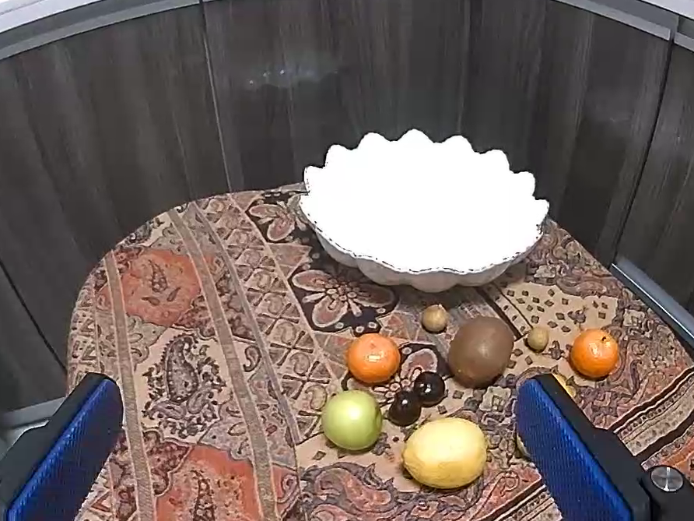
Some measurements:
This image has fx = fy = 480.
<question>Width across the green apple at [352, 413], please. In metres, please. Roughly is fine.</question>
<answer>Around 0.05 metres</answer>
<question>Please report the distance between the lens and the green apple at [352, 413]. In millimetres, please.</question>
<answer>Around 346 millimetres</answer>
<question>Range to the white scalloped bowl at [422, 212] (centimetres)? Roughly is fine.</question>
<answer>Around 60 centimetres</answer>
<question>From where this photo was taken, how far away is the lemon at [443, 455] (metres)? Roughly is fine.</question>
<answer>Around 0.31 metres</answer>
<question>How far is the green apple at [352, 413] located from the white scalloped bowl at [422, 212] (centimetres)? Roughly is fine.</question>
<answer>Around 32 centimetres</answer>
